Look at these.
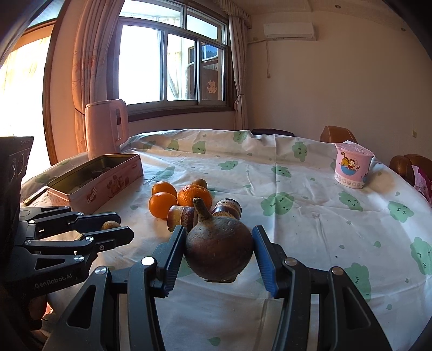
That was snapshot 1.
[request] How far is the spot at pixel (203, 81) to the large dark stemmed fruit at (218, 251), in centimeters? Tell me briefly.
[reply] Roughly 220.7 cm.
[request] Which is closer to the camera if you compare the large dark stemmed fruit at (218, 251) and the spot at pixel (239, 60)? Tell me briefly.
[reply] It's the large dark stemmed fruit at (218, 251).
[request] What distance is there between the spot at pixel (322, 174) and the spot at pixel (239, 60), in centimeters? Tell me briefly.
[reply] Looks like 231.0 cm.
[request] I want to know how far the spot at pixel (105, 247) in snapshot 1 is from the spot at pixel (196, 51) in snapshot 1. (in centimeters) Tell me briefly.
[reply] My estimate is 219.1 cm.
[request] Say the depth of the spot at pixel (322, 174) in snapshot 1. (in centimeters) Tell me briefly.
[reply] The spot at pixel (322, 174) in snapshot 1 sits about 33.7 cm away.
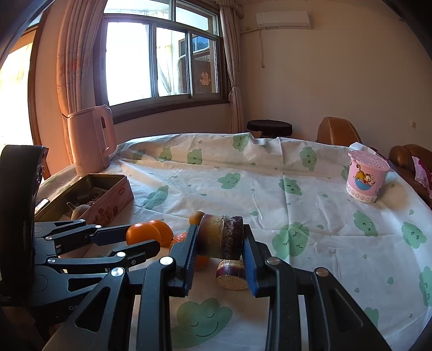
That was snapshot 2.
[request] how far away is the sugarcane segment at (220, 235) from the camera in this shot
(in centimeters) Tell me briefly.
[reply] I'd estimate 10.3 cm.
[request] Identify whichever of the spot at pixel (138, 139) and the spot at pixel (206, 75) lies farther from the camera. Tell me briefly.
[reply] The spot at pixel (206, 75) lies farther out.
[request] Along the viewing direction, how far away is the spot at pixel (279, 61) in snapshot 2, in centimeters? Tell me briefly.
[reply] 175.1 cm from the camera.
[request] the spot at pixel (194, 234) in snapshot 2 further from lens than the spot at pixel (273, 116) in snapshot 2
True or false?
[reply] false
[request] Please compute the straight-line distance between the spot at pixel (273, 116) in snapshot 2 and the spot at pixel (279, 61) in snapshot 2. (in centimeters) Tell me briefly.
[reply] About 88.4 cm, straight-line.
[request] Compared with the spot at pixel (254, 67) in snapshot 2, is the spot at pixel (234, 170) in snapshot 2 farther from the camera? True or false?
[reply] false
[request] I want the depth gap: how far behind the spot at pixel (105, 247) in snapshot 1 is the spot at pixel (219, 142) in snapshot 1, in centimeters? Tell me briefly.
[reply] 35.5 cm, approximately.
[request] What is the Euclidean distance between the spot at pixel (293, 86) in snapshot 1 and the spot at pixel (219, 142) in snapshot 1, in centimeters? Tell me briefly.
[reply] I get 224.3 cm.
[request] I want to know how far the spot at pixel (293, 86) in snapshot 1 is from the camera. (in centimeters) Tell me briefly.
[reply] Approximately 191.0 cm.
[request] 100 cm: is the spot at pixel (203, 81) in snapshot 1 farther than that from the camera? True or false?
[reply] true
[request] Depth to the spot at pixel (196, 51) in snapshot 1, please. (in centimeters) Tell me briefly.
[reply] Roughly 150.9 cm from the viewpoint.
